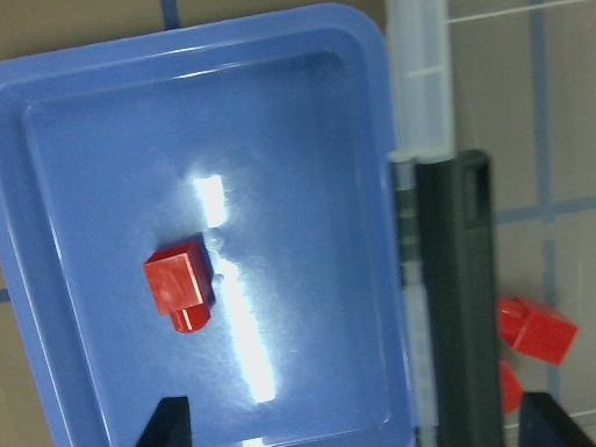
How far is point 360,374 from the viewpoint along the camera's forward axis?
0.408m

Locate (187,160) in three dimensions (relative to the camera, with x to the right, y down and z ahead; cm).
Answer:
(-7.7, -4.4, 37.7)

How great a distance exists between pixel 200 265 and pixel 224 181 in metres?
0.060

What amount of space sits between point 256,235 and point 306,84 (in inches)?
4.38

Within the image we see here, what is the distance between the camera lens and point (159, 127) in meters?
0.373

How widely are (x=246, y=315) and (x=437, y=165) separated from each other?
262 mm

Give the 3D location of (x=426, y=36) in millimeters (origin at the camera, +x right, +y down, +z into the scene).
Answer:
(42, -62, 175)

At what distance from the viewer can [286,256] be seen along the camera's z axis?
38.8cm

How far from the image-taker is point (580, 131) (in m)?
0.386

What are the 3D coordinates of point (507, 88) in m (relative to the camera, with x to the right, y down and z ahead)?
(0.150, -0.097, 0.379)

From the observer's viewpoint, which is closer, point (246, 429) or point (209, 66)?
point (209, 66)

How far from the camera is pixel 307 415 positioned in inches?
16.36

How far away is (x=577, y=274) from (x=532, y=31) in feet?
0.611

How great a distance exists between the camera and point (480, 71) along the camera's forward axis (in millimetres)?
374

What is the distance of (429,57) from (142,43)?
8.42 inches

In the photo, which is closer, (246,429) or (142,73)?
(142,73)

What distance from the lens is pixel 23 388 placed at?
0.416 m

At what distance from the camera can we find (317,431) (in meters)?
0.419

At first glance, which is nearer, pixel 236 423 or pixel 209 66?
pixel 209 66

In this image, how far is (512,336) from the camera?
1.234ft

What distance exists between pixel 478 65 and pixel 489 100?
2.6 centimetres
